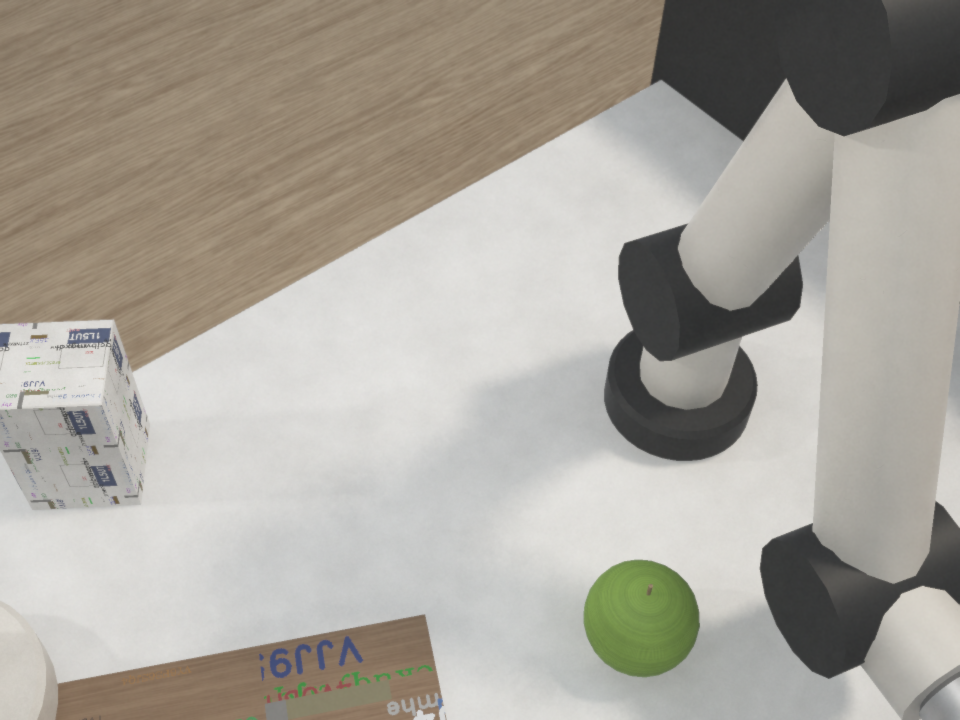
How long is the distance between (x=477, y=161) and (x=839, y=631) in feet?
5.97

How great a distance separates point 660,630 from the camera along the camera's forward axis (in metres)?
0.69

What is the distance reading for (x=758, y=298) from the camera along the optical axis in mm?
724

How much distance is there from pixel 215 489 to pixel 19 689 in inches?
7.11

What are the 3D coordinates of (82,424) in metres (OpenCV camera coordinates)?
(-0.238, 0.039, 0.721)

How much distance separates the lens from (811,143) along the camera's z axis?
55.4cm

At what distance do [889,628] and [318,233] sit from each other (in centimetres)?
172.6

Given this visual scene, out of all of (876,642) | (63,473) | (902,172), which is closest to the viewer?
(902,172)

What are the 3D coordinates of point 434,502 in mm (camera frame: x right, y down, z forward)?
(-30, 95, 806)

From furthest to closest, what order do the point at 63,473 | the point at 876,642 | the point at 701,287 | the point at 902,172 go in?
the point at 63,473, the point at 701,287, the point at 876,642, the point at 902,172

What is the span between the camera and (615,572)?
0.72 m

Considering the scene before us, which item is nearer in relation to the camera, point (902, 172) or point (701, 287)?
point (902, 172)

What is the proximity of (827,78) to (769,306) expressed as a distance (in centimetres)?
24.8

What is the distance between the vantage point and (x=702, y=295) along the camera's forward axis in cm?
71.2

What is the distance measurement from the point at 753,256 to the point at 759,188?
5.7 centimetres

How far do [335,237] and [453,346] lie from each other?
1.38 metres

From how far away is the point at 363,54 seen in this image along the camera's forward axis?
2.54 m

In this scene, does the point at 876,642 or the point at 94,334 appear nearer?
the point at 876,642

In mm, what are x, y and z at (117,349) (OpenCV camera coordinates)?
(-226, -7, 751)

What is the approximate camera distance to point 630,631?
69.2 cm

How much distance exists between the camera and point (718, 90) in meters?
1.02

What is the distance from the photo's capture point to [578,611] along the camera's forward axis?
2.495ft

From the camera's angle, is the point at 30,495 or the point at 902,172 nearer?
the point at 902,172
